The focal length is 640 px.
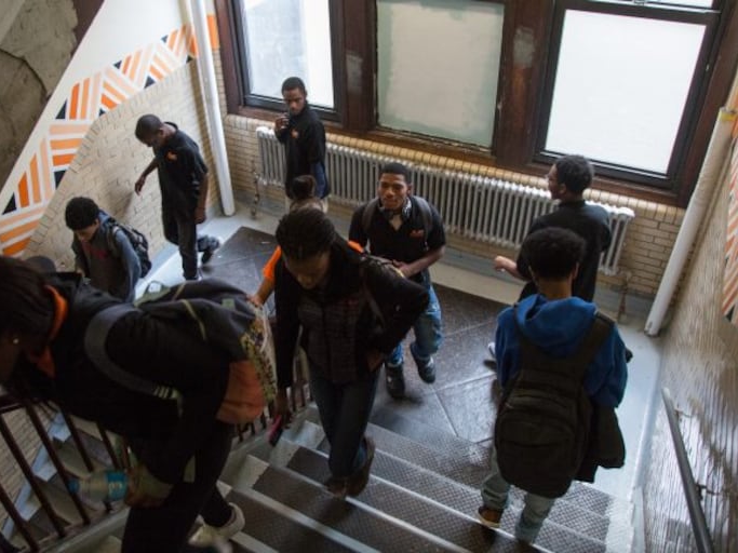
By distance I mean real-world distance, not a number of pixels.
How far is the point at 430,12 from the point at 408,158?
1226 mm

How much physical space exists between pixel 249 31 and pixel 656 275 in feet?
14.2

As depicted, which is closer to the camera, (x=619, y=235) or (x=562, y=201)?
(x=562, y=201)

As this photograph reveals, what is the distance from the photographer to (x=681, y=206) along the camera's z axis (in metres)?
4.90

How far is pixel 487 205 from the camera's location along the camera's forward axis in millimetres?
5514

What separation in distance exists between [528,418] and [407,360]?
2661 millimetres

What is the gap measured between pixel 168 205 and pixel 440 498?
11.2ft

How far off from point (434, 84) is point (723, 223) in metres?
2.69

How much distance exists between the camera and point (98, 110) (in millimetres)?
5094

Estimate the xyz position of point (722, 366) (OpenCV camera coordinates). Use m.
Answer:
(1.37, 0.35, 2.48)

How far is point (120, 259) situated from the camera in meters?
4.51

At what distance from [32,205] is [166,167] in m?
1.04

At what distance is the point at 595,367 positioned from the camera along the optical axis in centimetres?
231

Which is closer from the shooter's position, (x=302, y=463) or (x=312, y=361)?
(x=312, y=361)

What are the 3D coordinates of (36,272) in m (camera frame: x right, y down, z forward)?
(-0.90, -0.01, 1.70)

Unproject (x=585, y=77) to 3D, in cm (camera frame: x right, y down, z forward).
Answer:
(166, -153, 491)

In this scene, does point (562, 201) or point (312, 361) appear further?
point (562, 201)

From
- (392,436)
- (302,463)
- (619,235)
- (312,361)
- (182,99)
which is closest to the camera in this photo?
(312,361)

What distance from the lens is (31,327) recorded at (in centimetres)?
165

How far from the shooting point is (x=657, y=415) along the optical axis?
406cm

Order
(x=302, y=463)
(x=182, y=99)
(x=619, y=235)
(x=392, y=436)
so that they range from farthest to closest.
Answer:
(x=182, y=99), (x=619, y=235), (x=392, y=436), (x=302, y=463)

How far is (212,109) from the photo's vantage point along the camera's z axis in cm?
629

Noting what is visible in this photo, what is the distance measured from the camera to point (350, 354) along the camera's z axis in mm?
2683
